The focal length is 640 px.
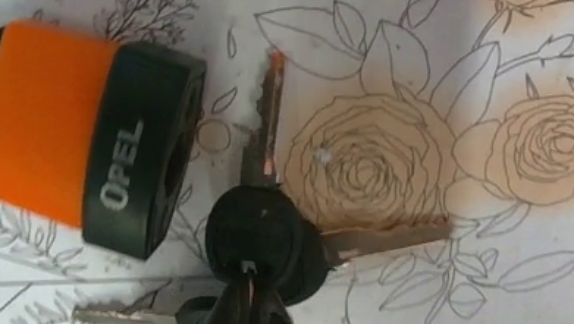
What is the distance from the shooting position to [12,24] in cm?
13.3

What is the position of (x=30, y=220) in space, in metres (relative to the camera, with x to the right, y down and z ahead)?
(-0.067, 0.015, 0.162)

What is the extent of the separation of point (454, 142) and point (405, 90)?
0.017m

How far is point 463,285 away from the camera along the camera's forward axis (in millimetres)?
159

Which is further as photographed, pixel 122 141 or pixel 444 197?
pixel 444 197

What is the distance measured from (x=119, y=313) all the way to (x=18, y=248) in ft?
0.105

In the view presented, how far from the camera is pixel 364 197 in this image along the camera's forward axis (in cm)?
15.5

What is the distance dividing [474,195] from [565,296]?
36 mm

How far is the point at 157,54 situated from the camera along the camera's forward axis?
0.426 ft

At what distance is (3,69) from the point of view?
0.433 ft

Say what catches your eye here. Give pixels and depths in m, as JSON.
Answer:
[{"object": "orange padlock", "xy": [68, 151], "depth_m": 0.132}, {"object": "black-headed key", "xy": [262, 244], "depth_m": 0.148}]

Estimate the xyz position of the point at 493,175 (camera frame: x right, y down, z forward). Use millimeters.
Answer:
(48, 3, 151)

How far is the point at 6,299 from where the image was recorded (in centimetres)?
16.9

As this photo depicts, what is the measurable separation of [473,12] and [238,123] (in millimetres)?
57

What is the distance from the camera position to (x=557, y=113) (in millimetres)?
146

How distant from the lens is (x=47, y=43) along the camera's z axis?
0.433 ft

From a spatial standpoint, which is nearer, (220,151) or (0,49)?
(0,49)
